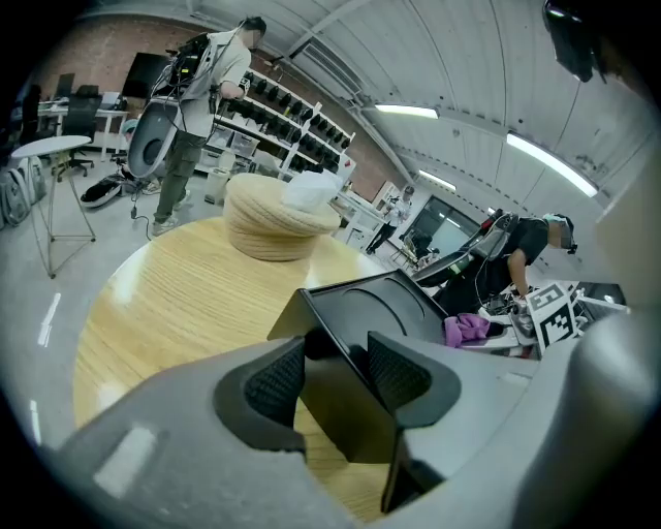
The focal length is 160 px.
* **the point at (347,126) z distance from camera:** 317.4 cm
* **spatial distance the point at (347,126) to the point at (220,293):** 456.7 cm
* **camera-to-point at (258,309) distance:** 17.2 cm
* **d(the point at (245,267), the point at (231,201)):** 9.3 cm
* **closest between the point at (220,293) and the point at (245,267):** the point at (220,293)
